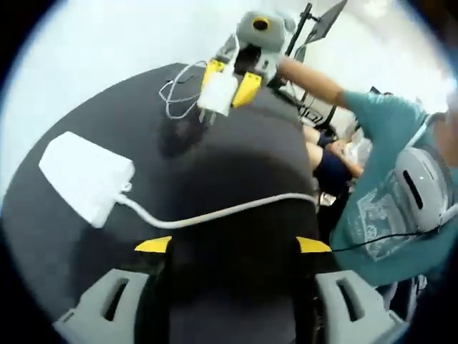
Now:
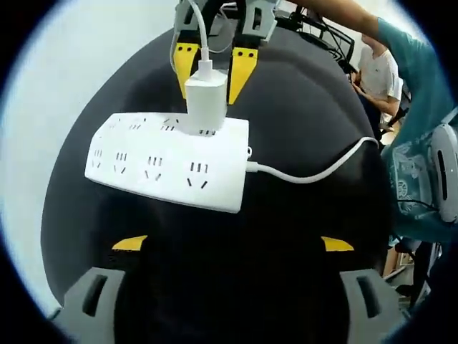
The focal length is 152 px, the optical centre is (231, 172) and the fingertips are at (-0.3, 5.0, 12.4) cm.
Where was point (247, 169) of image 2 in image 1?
[117, 199]
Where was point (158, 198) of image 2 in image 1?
[63, 197]
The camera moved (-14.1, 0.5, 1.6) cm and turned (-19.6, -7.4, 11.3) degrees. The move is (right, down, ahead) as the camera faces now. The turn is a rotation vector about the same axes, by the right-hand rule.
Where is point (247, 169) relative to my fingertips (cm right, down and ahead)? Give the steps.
Match in image 1: (117, 199)
Lens distortion: too large to triangulate
Depth ≈ 16.5 cm
Right of the camera = (x - centre x) * depth / focal length = (247 - 231) * 16.5 / 152 = 1.7 cm
Down from the camera = (y - centre y) * depth / focal length = (169 - 172) * 16.5 / 152 = -0.3 cm
From the fingertips = (right, down, depth) - fingertips = (1.7, -0.3, 16.5) - (-0.3, 5.0, 12.4) = (2.0, -5.3, 4.1) cm
Would closing now pinch that exact spot? no
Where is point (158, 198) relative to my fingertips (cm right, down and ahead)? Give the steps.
Match in image 1: (63, 197)
Lens distortion: too large to triangulate
Depth ≈ 13.3 cm
Right of the camera ≈ -7.1 cm
Down from the camera ≈ 2.5 cm
From the fingertips = (right, down, depth) - fingertips = (-7.1, 2.5, 13.3) - (-0.3, 5.0, 12.4) = (-6.8, -2.5, 0.9) cm
Would closing now pinch that exact spot? no
